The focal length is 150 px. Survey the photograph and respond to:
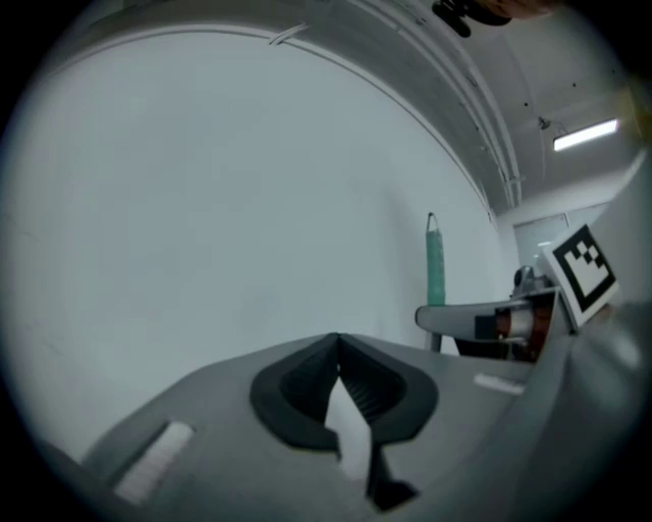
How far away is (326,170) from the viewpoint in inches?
11.50

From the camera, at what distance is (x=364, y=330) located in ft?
0.923

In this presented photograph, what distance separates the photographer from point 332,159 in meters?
0.304

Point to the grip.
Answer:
(437, 266)

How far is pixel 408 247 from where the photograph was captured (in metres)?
0.382

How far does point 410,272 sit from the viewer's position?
372 mm

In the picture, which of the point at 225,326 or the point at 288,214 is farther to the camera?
the point at 288,214

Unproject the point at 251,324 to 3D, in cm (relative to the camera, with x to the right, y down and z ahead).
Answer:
(-11.4, 9.3, 19.4)

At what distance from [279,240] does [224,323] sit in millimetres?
146

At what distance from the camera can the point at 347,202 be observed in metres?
0.305

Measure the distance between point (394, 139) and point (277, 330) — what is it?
68.8cm

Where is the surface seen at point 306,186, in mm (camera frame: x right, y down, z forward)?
(-47, -135, 265)

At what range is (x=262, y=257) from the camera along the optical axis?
0.706 feet

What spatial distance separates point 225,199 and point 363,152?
1.153 ft

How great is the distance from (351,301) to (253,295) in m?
0.169

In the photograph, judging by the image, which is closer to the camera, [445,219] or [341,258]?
[341,258]

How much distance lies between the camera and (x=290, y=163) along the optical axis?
0.843 ft

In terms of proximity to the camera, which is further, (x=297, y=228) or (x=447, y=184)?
(x=447, y=184)
